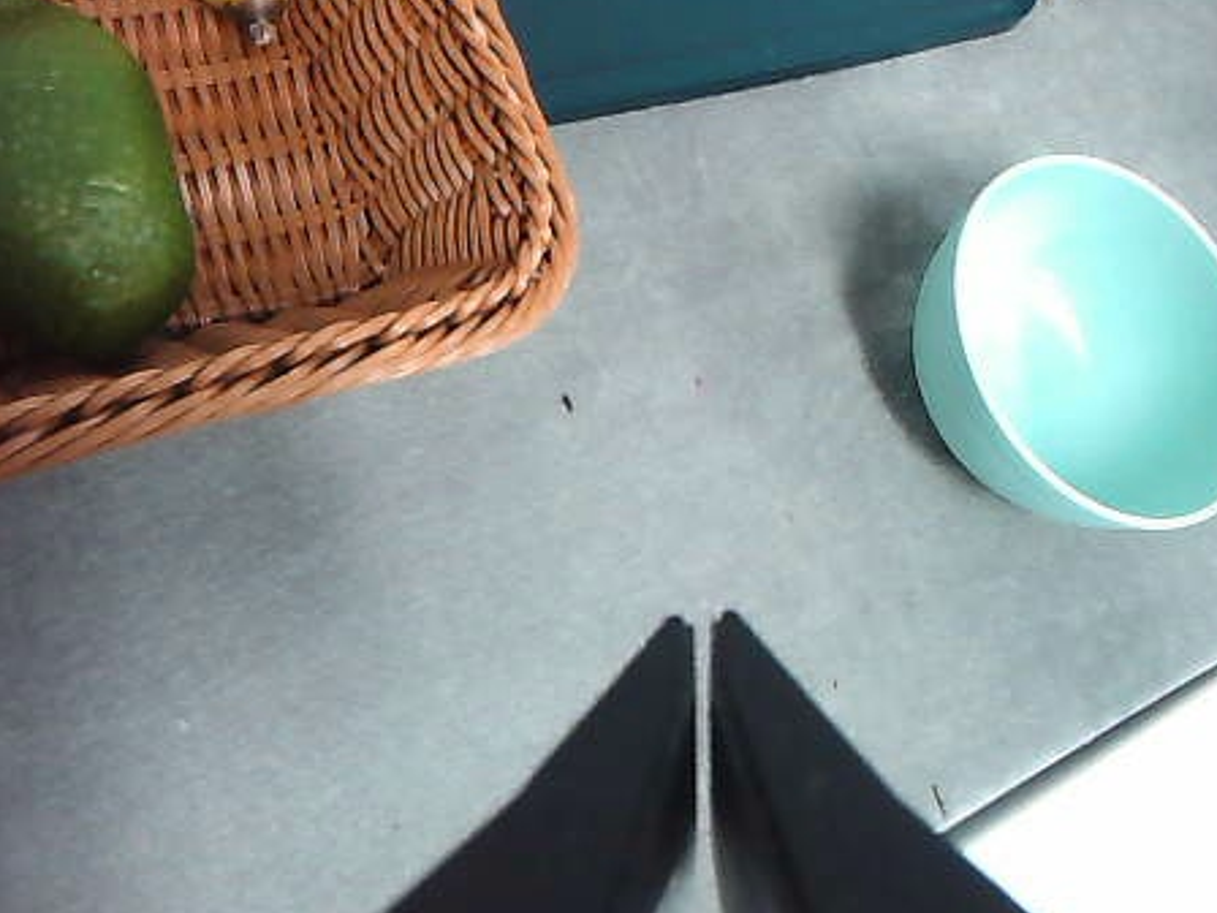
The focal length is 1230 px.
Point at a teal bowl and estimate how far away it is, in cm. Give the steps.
Location: (1093, 373)
Edges: (1090, 158), (1090, 525)
Apparent span = 525 − 158 = 367 px
Physical span ≈ 11.9 cm
Distance from the camera = focal length × physical span ÷ apparent span = 1230 × 11.9 ÷ 367 = 39.9 cm
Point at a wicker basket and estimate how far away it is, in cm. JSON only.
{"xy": [373, 177], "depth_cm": 33.6}
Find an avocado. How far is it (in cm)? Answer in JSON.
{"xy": [52, 197], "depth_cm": 25.6}
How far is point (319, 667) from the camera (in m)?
0.302
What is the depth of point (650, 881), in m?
0.088
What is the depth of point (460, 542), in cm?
32.6
